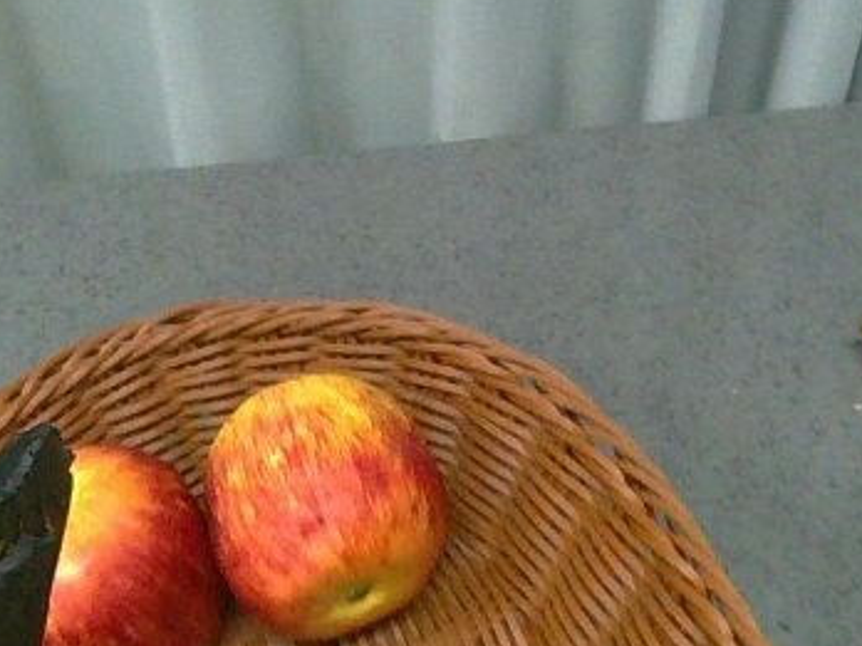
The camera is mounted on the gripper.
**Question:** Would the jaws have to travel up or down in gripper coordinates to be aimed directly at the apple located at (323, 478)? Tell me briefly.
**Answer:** It's down.

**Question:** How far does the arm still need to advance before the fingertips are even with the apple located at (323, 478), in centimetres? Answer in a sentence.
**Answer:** The axial distance from the jaws to the apple located at (323, 478) is 11.7 centimetres.

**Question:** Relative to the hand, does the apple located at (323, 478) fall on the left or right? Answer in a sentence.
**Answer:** To grasp the apple located at (323, 478), the jaws have to slide left.

